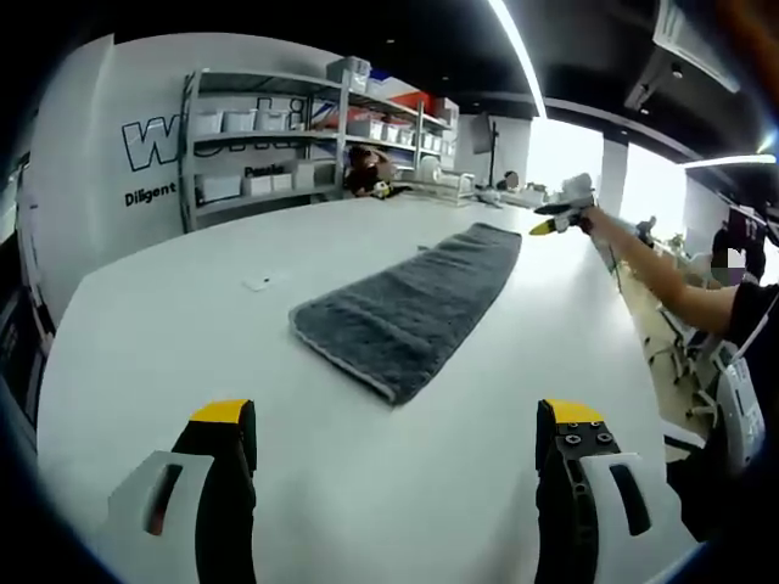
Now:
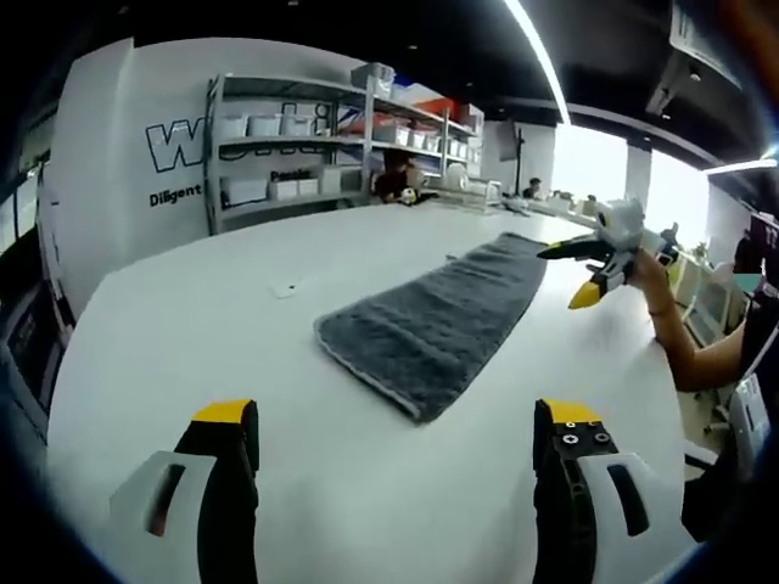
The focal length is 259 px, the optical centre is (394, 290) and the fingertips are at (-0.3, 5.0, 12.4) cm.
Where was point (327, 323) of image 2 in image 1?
[301, 313]
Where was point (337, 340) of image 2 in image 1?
[312, 328]
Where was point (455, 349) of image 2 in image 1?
[427, 334]
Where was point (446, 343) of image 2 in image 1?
[418, 329]
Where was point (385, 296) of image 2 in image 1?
[358, 285]
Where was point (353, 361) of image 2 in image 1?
[328, 348]
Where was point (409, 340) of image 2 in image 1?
[382, 326]
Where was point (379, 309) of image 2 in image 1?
[352, 298]
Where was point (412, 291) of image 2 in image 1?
[384, 280]
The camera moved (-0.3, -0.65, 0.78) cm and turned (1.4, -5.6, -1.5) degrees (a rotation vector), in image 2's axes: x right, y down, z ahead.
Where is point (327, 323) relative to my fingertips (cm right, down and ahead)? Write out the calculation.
Match in image 1: (301, 313)
Lens distortion: small
With the camera's turn undone = (301, 313) rotated by (-1.4, 5.6, 1.5) degrees = (328, 317)
Parallax in y = 317 - 323 = -6 px, too small to triangulate
Depth: about 29.1 cm
Right of the camera: about -7.8 cm
Down from the camera: about 3.8 cm
From the fingertips = (right, down, depth) - fingertips = (-7.8, 3.8, 29.1) - (-0.3, 5.0, 12.4) = (-7.5, -1.2, 16.7) cm
Would closing now pinch that exact spot? no
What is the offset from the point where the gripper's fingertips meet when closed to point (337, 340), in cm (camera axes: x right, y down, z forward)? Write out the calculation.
Match in image 1: (312, 328)
Lens distortion: small
With the camera's turn undone = (312, 328) rotated by (-1.4, 5.6, 1.5) degrees = (338, 332)
Parallax in y = 332 - 340 = -8 px, too small to triangulate
Depth: about 26.9 cm
Right of the camera: about -6.1 cm
Down from the camera: about 5.3 cm
From the fingertips = (right, down, depth) - fingertips = (-6.1, 5.3, 26.9) - (-0.3, 5.0, 12.4) = (-5.8, 0.3, 14.5) cm
Would closing now pinch that exact spot? no
